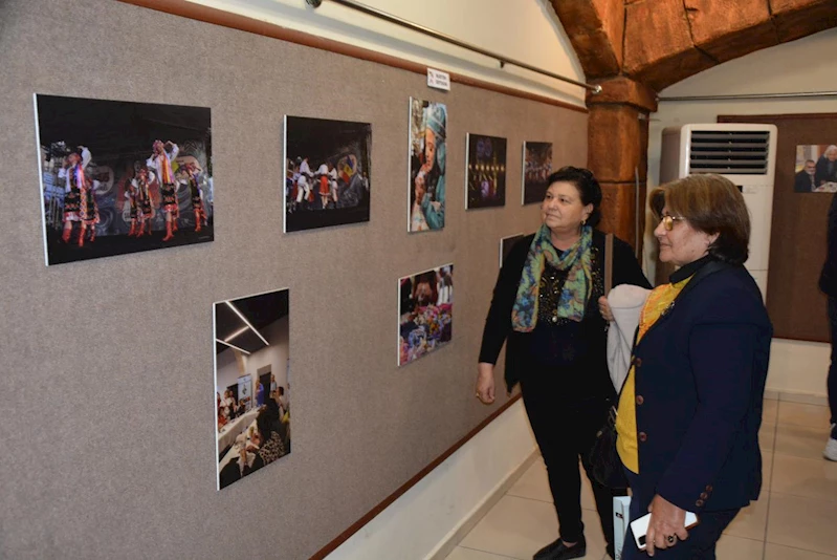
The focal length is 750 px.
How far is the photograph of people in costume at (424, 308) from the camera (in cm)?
259.6
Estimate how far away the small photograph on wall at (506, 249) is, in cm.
330.1
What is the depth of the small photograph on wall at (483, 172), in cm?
298.0
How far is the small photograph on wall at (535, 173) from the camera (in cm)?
353.7
